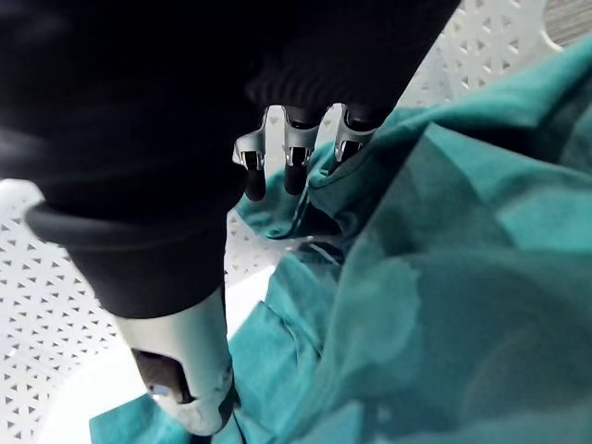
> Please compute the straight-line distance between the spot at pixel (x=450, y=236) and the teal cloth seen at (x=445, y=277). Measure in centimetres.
The teal cloth seen at (x=445, y=277) lies at a distance from the spot at pixel (x=450, y=236) of about 1.8 centimetres.
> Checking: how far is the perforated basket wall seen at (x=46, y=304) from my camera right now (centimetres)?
From the viewpoint of this photo, the perforated basket wall seen at (x=46, y=304) is 21.6 centimetres away.
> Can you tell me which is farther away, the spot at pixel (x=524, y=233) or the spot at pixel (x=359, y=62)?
Between the spot at pixel (x=359, y=62) and the spot at pixel (x=524, y=233), the one that lies farther from the camera is the spot at pixel (x=524, y=233).
